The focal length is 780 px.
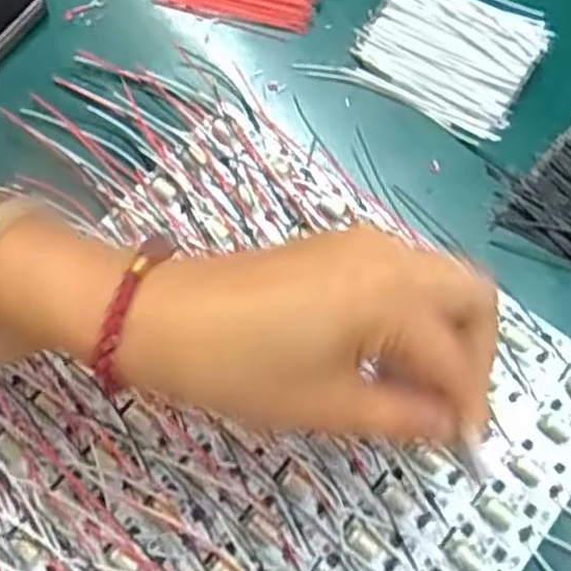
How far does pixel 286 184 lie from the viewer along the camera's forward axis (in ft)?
1.25

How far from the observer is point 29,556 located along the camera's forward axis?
0.32 metres

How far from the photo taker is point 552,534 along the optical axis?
32.6 centimetres

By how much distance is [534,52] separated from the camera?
1.295 feet

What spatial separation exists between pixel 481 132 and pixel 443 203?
0.04m

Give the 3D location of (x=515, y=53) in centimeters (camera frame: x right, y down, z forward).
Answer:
(11.7, -11.8, 39.5)

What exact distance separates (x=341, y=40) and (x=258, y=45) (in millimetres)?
46

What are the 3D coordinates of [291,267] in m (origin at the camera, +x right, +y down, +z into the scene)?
(0.002, -0.006, 0.249)

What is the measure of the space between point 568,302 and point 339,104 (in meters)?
0.15

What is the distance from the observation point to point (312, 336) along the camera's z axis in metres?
0.24

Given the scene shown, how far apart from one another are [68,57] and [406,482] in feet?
0.93

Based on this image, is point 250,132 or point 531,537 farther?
point 250,132

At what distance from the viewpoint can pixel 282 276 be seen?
0.25m

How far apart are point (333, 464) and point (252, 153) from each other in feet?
0.52

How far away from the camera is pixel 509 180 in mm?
381

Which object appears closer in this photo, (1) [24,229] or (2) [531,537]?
(1) [24,229]

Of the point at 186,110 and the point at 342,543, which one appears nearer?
the point at 342,543

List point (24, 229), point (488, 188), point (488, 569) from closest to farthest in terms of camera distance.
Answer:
point (24, 229) → point (488, 569) → point (488, 188)

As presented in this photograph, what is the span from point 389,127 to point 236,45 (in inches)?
3.88

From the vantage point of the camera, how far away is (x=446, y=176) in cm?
39.0

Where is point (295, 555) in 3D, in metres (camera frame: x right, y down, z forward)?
(0.004, 0.111, 0.323)

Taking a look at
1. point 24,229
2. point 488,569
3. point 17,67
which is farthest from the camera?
point 17,67

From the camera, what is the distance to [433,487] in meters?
0.33
